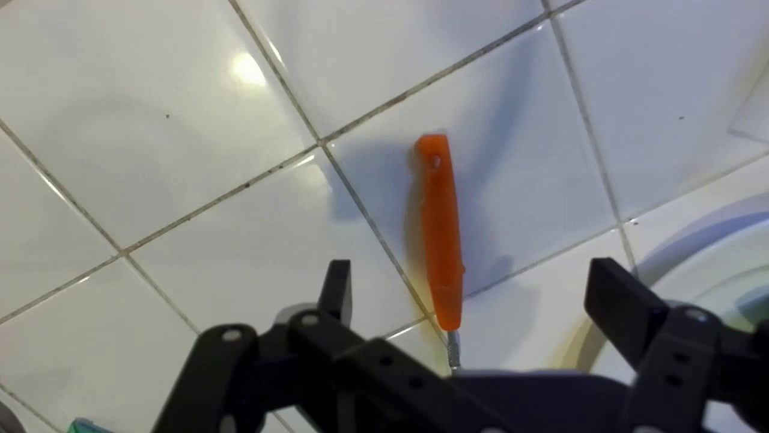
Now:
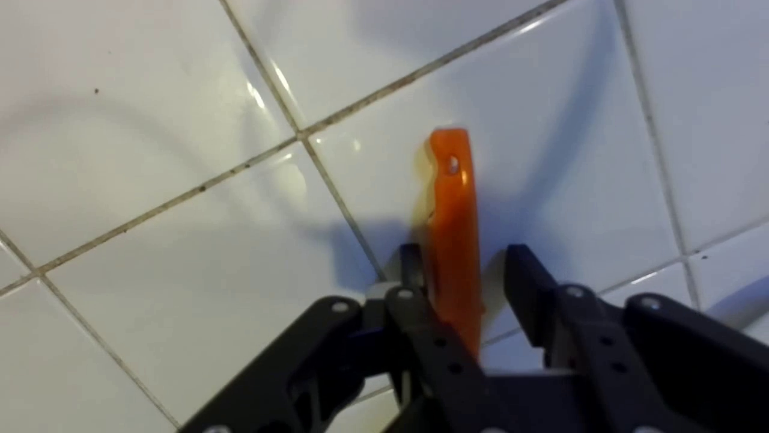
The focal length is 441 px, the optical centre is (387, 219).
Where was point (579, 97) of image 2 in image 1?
[531, 106]
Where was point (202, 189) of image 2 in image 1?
[247, 185]
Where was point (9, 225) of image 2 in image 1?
[102, 218]
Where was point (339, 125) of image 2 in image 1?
[349, 134]
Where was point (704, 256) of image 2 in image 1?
[635, 222]
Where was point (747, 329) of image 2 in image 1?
[670, 278]
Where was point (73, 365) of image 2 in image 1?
[150, 323]
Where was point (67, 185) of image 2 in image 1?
[145, 186]
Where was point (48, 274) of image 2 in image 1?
[131, 254]
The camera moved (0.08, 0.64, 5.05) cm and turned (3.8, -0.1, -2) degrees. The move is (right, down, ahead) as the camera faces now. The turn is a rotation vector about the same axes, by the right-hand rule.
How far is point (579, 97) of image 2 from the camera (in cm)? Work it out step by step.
Same point in image 1: (531, 106)
Lens distortion: small
With the camera's turn undone = (531, 106) rotated by (-3.8, 0.1, 2) degrees = (533, 142)
Disparity in x = 533 - 579 = -46 px
Pixels from centre = 533 - 387 = 146 px
Depth = (focal length · move right - pixels from centre · move ahead) / disparity = (441 · 0.08 - 146 · 5.05) / (-46) = (35.28 - 737.3) / (-46) = -702.02 / (-46) = 15.3 cm
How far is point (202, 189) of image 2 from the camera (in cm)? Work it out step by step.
Same point in image 1: (247, 185)
Lens distortion: small
With the camera's turn undone = (247, 185) rotated by (-3.8, 0.1, 2) degrees = (249, 209)
Disparity in x = 249 - 202 = 47 px
Pixels from centre = 249 - 387 = -138 px
Depth = (focal length · move right - pixels from centre · move ahead) / disparity = (441 · 0.08 - (-138) · 5.05) / 47 = (35.28 - (-696.9)) / 47 = 732.18 / 47 = 15.6 cm
